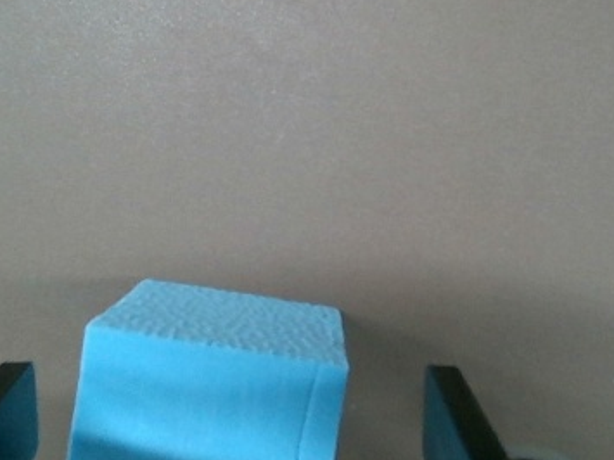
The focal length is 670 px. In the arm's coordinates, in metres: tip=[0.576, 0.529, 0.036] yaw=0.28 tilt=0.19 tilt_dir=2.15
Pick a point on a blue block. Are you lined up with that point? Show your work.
Blue block: at (210, 419)
Going straight down, the gripper lands at: (237, 379)
Offset right in the image ≈ -0.004 m
Offset up in the image ≈ -0.002 m
Image right, in the arm's axes = (cos(yaw), sin(yaw)) = (cos(0.28), sin(0.28)) = (0.961, 0.276)
Image up, in the arm's axes = (-sin(yaw), cos(yaw)) = (-0.276, 0.961)
Move = offset right × image right + offset up × image up = -0.004 × (0.961, 0.276) + (-0.002) × (-0.276, 0.961) = (-0.003, -0.003) m
New position = tip + move = (0.576, 0.529) + (-0.003, -0.003) = (0.573, 0.526) m
Distance to move = √((-0.003)² + (-0.003)²) = 0.004 m
Lined up (within 0.02 m)? 0.004 < 0.02, so yes
